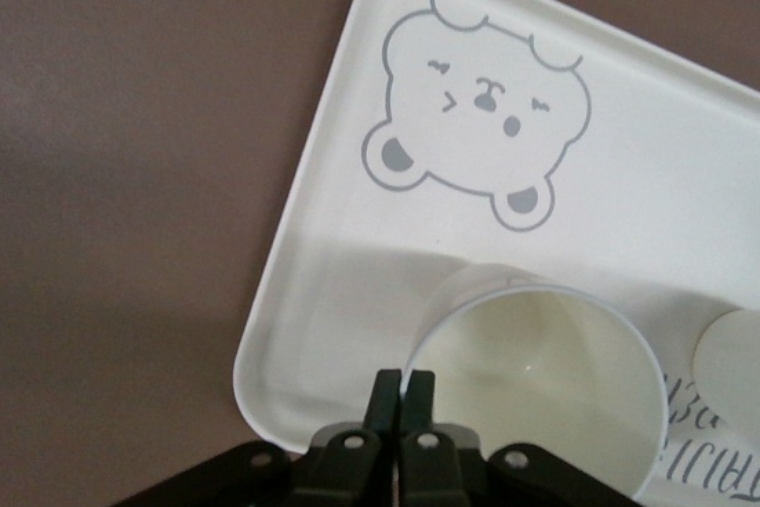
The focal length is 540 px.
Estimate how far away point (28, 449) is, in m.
0.211
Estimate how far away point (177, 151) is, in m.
0.220
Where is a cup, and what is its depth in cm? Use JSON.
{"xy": [538, 364], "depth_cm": 22.8}
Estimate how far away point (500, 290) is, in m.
0.158
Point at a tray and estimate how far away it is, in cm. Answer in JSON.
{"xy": [495, 126], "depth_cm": 24.6}
